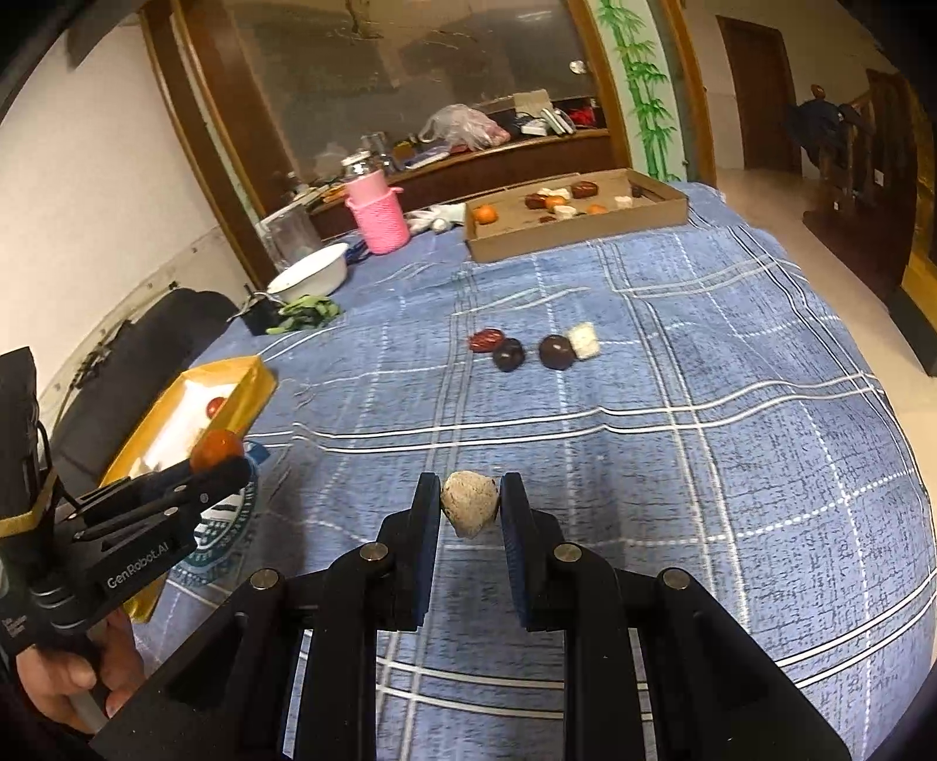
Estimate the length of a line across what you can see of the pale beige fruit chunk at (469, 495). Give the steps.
Physical size: about 2.2 cm
Edge pixels: (469, 470), (469, 537)
Apparent size = 537 - 470 = 67 px
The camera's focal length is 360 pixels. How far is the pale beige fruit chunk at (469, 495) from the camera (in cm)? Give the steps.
Distance = focal length * physical size / apparent size = 360 * 2.2 / 67 = 11.8 cm
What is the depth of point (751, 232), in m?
0.26
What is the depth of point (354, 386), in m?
0.31
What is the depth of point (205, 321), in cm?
109.4
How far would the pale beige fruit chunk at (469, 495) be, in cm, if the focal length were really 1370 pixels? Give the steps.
Distance = focal length * physical size / apparent size = 1370 * 2.2 / 67 = 45.0 cm
